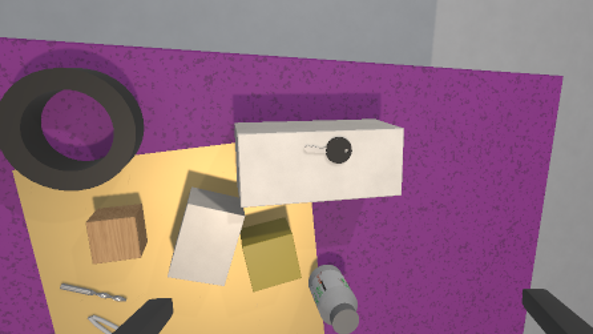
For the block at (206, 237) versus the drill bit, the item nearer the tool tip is the block.
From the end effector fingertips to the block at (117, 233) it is 37.2 centimeters.
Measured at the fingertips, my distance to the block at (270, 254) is 34.6 centimeters.
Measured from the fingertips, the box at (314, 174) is 29.5 centimeters away.
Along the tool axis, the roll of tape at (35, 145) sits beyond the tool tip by 27.8 centimeters.
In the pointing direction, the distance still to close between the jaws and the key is 29.4 centimeters.
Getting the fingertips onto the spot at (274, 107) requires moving 7.8 centimeters to the left, 4.7 centimeters up and 36.7 centimeters forward.
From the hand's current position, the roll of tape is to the left.
